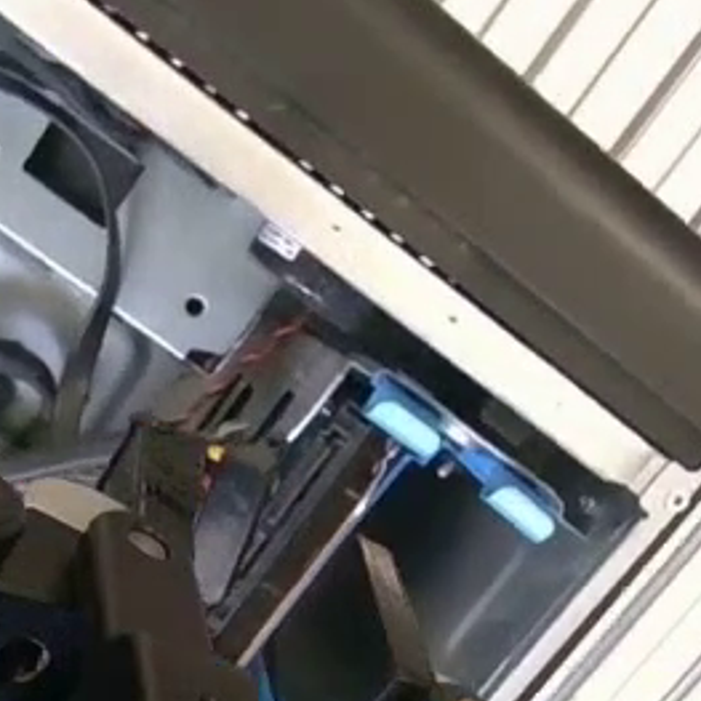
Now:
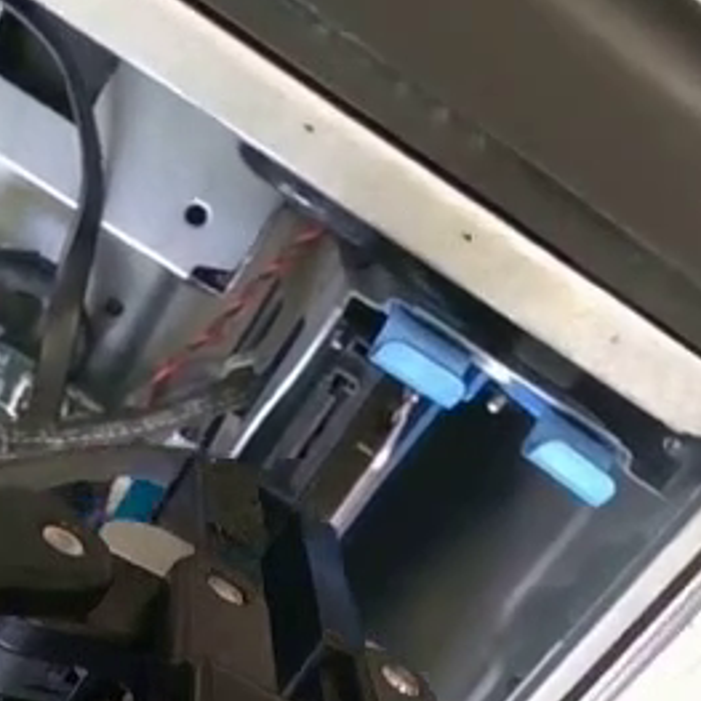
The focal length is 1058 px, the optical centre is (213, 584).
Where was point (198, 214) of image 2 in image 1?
[196, 306]
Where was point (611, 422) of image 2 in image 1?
[548, 477]
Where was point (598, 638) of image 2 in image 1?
[539, 653]
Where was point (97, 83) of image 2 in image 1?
[121, 191]
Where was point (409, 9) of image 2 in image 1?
[417, 146]
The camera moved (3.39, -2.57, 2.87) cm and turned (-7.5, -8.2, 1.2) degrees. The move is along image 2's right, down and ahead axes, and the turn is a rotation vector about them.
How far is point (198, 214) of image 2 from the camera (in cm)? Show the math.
Same point in image 1: (196, 306)
Lens distortion: small
Corrected for the turn = (196, 306) rotated by (7.5, 8.2, -1.2) degrees = (343, 148)
Shift in x = 343 - 198 = 145 px
Pixels from centre = 343 - 213 = 130 px
Depth = (focal length · move right - pixels from centre · move ahead) / shift = (1058 · 3.39 - 130 · 2.87) / 145 = (3586.62 - 373.1) / 145 = 3213.52 / 145 = 22.2 cm
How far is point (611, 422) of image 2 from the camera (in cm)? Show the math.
Same point in image 1: (548, 477)
Lens distortion: small
Corrected for the turn = (548, 477) rotated by (7.5, 8.2, -1.2) degrees = (730, 314)
Shift in x = 730 - 611 = 119 px
Pixels from centre = 730 - 213 = 517 px
Depth = (focal length · move right - pixels from centre · move ahead) / shift = (1058 · 3.39 - 517 · 2.87) / 119 = (3586.62 - 1483.79) / 119 = 2102.83 / 119 = 17.7 cm
